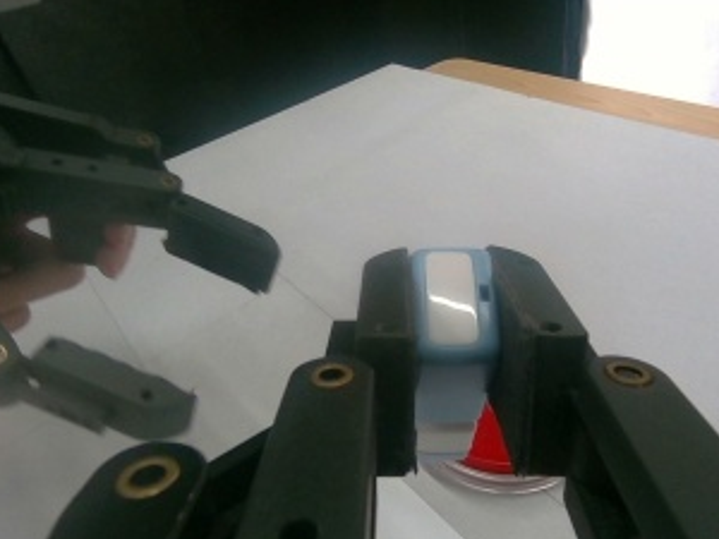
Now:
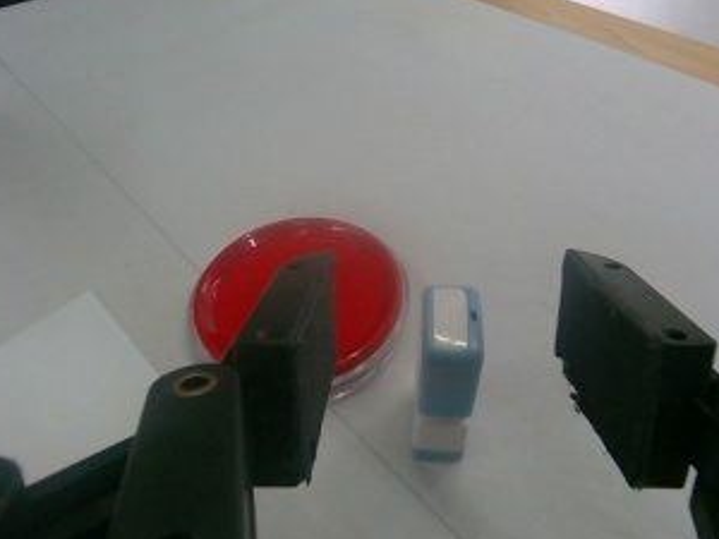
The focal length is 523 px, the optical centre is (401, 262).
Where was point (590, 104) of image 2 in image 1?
[718, 197]
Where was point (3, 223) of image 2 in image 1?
[224, 337]
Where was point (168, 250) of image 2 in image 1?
hidden
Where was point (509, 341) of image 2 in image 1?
hidden
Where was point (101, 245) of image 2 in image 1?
[308, 352]
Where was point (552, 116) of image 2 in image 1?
[683, 211]
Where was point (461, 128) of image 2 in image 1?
[600, 229]
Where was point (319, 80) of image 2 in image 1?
[459, 194]
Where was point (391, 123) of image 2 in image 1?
[534, 229]
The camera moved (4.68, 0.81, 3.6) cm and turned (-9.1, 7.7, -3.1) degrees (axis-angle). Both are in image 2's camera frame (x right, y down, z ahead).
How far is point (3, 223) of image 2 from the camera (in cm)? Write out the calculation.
Same point in image 1: (224, 337)
Lens distortion: small
Corrected for the turn = (224, 337) rotated by (9.1, -7.7, 3.1) degrees = (142, 243)
Disparity in x = 142 - 3 = 139 px
Pixels from centre = 142 - 401 = -259 px
Depth = (focal length * move right - pixels from centre * move ahead) / disparity = (523 * 4.68 - (-259) * 3.6) / 139 = (2447.64 - (-932.4)) / 139 = 3380.04 / 139 = 24.3 cm
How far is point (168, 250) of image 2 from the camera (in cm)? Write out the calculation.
Same point in image 1: hidden, so can't triangulate
Depth by eye: about 22.5 cm
